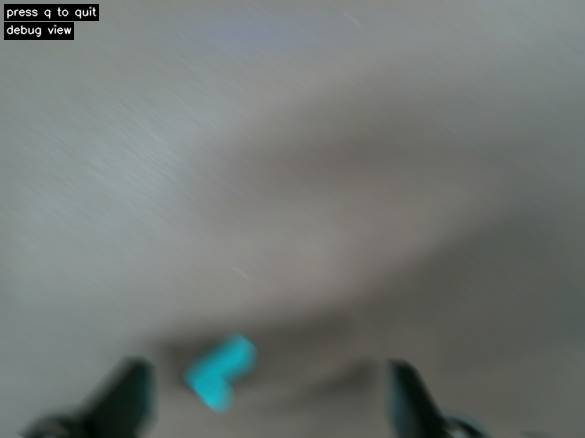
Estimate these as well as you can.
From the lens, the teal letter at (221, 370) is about 15.0 cm away.
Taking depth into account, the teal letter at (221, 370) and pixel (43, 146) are 10.2 cm apart.
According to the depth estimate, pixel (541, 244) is 14.9 cm from the camera.
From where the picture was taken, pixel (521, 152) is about 14.4 cm away.
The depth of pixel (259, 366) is 16.0 cm.
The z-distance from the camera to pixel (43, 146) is 15.0 cm.
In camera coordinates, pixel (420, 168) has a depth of 14.6 cm.
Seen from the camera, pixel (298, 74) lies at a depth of 14.3 cm.
